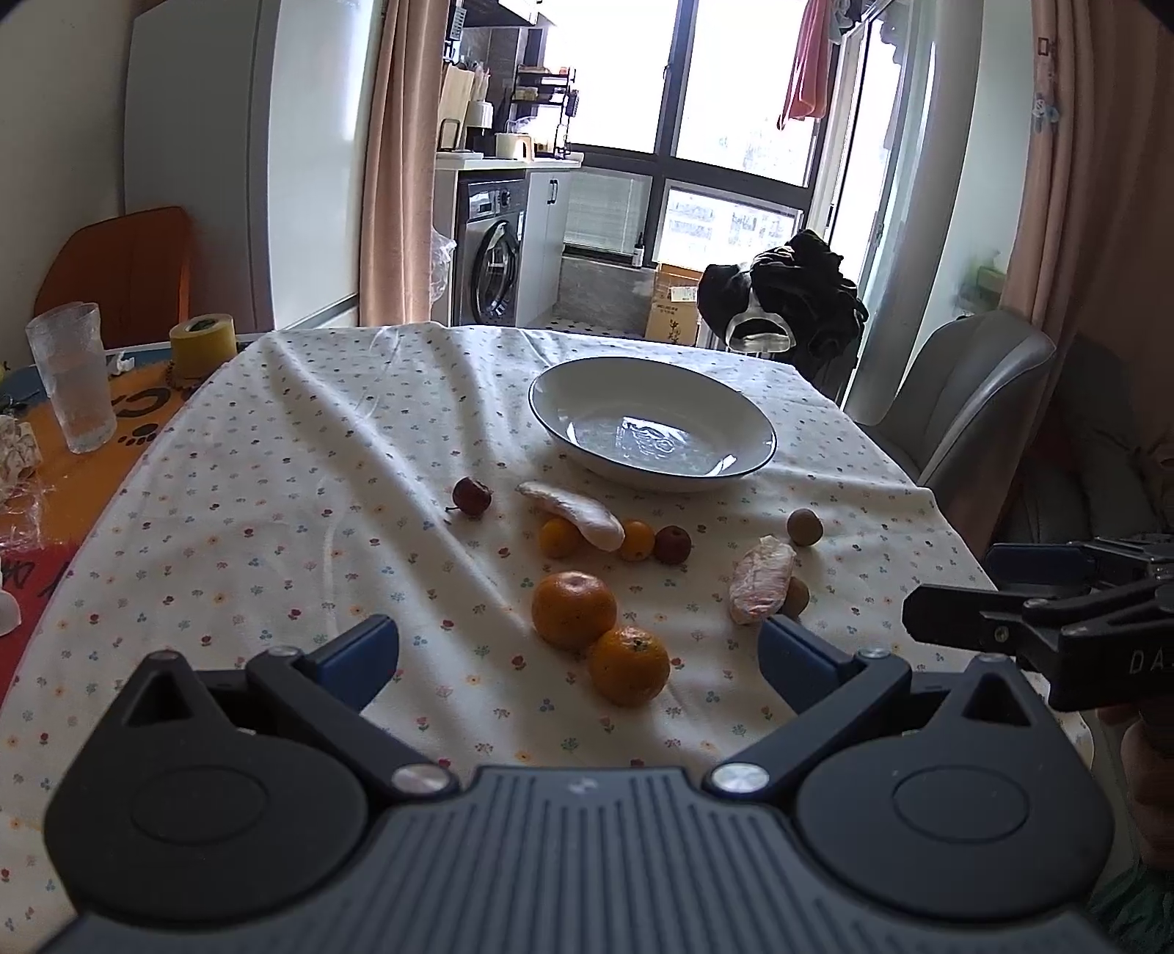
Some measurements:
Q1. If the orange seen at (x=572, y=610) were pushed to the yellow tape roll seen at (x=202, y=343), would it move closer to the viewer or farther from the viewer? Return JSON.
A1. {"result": "farther"}

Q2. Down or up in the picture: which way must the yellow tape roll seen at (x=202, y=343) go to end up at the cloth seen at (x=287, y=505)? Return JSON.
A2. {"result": "down"}

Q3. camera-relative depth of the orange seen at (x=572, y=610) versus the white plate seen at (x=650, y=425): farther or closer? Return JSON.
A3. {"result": "closer"}

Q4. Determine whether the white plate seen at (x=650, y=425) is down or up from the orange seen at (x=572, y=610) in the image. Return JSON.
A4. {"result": "up"}

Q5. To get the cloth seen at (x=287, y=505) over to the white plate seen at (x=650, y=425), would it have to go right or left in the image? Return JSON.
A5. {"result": "right"}

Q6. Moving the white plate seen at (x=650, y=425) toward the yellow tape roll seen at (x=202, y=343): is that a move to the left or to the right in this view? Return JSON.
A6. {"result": "left"}

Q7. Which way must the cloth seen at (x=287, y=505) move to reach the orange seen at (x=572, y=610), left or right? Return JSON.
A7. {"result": "right"}

